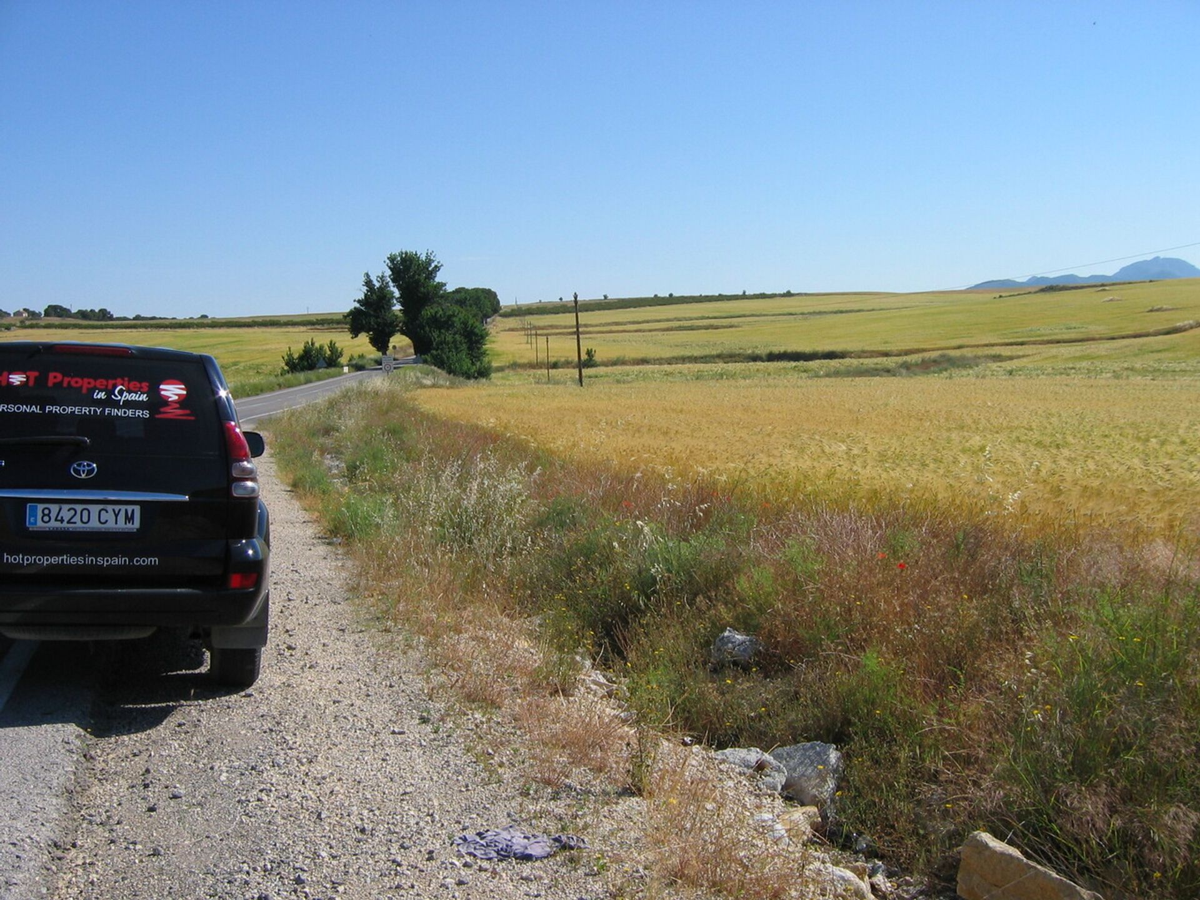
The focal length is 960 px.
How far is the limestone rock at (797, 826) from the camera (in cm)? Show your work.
Edges: (785, 833), (818, 811)
Real span ≈ 18.9 cm
Span in pixels = √((818 − 785)² + (833 − 811)²) = 40 px
Distance from the camera = focal length × real span ÷ span in pixels = 960 × 18.9 ÷ 40 = 453.6 cm
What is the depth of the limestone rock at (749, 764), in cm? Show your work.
Edges: (716, 750), (782, 790)
Real span ≈ 41.3 cm
Span in pixels = √((782 − 716)² + (790 − 750)²) = 77 px
Distance from the camera = focal length × real span ÷ span in pixels = 960 × 41.3 ÷ 77 = 514.9 cm
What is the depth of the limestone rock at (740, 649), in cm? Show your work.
Edges: (711, 647), (763, 647)
Real span ≈ 35.2 cm
Span in pixels = 763 − 711 = 52 px
Distance from the camera = focal length × real span ÷ span in pixels = 960 × 35.2 ÷ 52 = 649.8 cm
